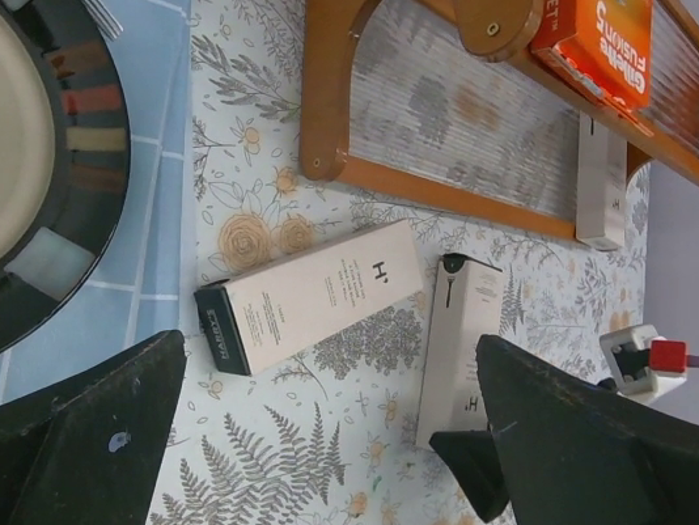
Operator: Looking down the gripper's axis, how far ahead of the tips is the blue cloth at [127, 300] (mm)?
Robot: 85 mm
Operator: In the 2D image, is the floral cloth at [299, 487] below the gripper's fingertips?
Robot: yes
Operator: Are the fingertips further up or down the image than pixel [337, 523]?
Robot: up
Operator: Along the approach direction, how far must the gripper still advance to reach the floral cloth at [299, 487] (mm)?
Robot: 37 mm
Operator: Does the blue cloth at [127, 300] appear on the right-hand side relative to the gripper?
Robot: no
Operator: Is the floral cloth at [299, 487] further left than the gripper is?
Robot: yes
